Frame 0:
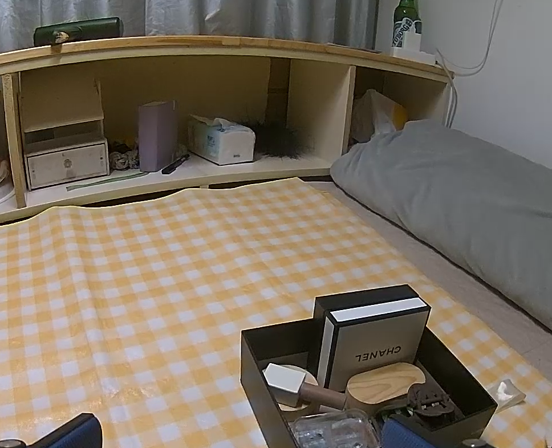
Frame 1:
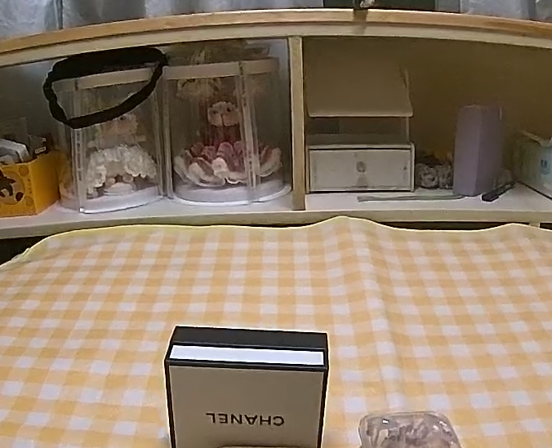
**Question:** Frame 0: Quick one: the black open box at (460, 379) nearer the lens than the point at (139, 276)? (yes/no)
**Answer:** Yes.

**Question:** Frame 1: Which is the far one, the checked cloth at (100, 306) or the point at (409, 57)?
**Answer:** The point at (409, 57).

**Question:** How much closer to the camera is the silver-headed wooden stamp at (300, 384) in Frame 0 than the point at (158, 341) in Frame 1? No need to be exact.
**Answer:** 8 in.

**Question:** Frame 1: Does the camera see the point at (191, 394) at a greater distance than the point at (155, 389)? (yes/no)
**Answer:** No.

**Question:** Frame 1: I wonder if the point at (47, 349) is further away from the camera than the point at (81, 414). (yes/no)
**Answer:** Yes.

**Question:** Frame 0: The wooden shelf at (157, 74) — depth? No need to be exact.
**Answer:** ~37 in.

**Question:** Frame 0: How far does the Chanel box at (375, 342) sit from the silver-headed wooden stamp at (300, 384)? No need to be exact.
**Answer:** ~3 in.

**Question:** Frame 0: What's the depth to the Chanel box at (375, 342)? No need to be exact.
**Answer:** ~16 in.

